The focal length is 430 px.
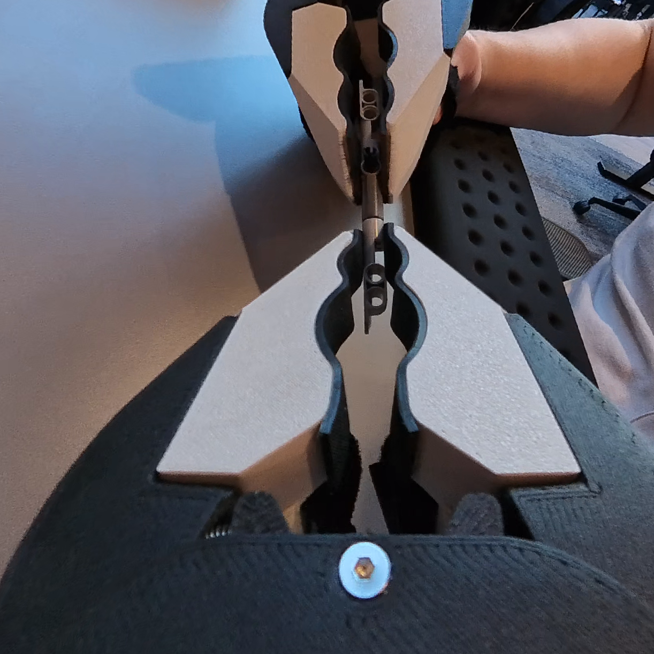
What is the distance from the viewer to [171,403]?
8.2 centimetres

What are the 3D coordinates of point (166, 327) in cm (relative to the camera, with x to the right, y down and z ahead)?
(-5.8, -0.2, 16.9)

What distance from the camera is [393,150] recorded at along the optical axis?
140 mm

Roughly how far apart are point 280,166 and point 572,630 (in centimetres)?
22.4

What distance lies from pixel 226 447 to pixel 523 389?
51 millimetres

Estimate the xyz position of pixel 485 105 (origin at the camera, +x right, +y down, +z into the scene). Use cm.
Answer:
(11.7, -16.5, 28.7)

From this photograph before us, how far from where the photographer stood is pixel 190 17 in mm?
254

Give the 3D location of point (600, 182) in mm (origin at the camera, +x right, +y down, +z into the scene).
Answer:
(1504, -802, 2118)

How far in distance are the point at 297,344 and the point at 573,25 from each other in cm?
36.9

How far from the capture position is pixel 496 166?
0.914ft

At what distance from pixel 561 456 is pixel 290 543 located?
0.041m

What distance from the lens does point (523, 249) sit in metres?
0.245

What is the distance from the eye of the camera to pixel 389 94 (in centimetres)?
14.5

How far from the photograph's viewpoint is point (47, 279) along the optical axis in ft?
0.529

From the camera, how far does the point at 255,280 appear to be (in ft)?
0.632

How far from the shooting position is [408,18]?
157mm
